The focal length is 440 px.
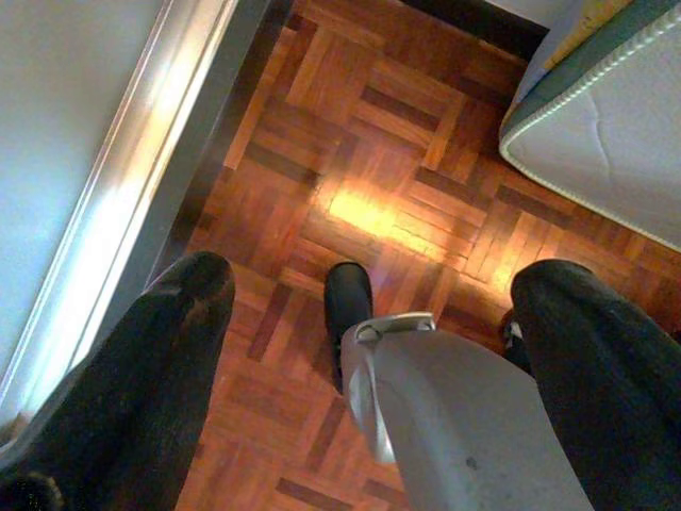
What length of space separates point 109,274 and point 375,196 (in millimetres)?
371

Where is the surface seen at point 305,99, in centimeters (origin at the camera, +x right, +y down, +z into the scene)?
(-5.6, -22.8, 63.5)

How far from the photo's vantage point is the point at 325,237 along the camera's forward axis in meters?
0.647

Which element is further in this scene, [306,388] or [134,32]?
[306,388]

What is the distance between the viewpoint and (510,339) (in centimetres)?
65.7

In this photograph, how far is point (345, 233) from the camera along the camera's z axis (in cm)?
64.8

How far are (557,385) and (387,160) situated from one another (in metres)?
0.585

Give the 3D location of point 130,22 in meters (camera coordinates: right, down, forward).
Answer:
(-0.215, -0.234, 0.434)

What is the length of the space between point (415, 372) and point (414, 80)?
1.776 ft

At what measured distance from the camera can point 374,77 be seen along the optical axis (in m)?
0.639

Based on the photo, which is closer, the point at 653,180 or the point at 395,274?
the point at 653,180

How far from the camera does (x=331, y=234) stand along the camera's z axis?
2.124ft

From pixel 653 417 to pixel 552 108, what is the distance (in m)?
0.447

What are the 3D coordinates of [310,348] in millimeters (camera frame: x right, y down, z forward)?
(-51, 140, 652)

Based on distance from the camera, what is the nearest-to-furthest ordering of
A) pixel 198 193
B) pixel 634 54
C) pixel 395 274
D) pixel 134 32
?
pixel 634 54
pixel 134 32
pixel 198 193
pixel 395 274

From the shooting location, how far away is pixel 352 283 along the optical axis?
24.60 inches

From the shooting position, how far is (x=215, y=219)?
25.04 inches

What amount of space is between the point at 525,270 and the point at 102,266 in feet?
1.789

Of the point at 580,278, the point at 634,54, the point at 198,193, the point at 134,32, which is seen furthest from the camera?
the point at 198,193

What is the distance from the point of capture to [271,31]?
0.594m

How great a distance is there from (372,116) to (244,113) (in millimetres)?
188

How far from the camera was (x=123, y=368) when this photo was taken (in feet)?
0.203

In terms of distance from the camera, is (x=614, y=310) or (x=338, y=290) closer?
(x=614, y=310)
